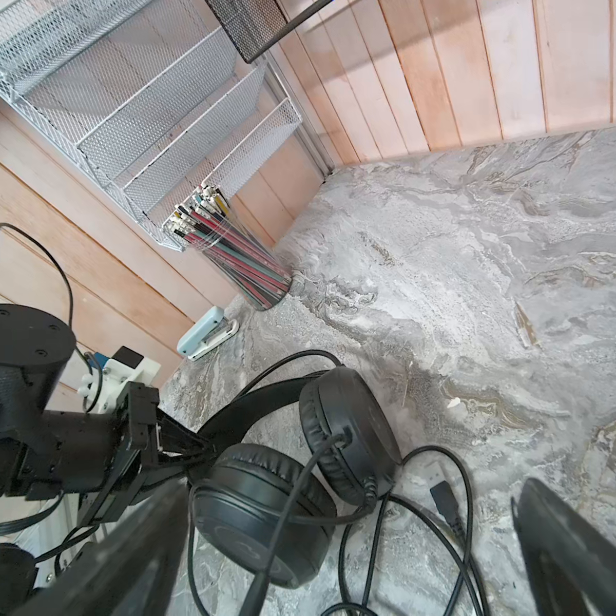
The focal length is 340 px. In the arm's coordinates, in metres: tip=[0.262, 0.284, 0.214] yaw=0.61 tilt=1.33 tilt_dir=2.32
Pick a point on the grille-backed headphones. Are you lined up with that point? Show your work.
Grille-backed headphones: at (242, 491)
Going straight down, the gripper lands at: (509, 607)
Error right in the picture ≈ -0.113 m
Error up in the picture ≈ 0.045 m
Picture right, in the arm's axes = (cos(yaw), sin(yaw)) = (cos(0.61), sin(0.61)) = (0.820, 0.573)
Picture up, in the arm's axes = (-sin(yaw), cos(yaw)) = (-0.573, 0.820)
Move = error right * picture right + error up * picture up = -0.113 * (0.820, 0.573) + 0.045 * (-0.573, 0.820) = (-0.118, -0.028) m
Target = tip + move = (0.262, 0.284) + (-0.118, -0.028) = (0.144, 0.256) m
Distance to move = sqrt((-0.118)^2 + (-0.028)^2) = 0.121 m
Lined up (within 0.02 m)? 0.121 >= 0.02, so no
